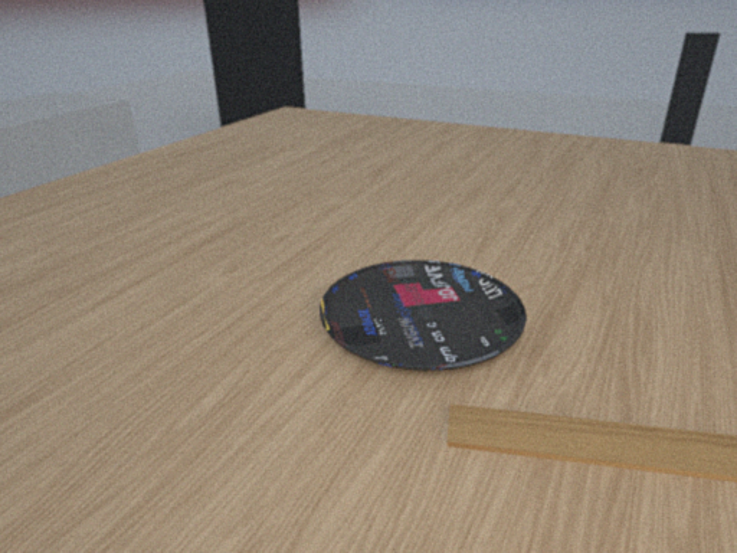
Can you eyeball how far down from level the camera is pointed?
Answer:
Approx. 28°.
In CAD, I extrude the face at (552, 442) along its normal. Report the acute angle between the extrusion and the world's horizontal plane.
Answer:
Approx. 90°.
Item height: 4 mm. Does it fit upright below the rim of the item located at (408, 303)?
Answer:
Yes.
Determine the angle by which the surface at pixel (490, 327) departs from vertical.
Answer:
Approx. 90°.
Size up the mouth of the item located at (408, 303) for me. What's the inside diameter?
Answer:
Approx. 140 mm.
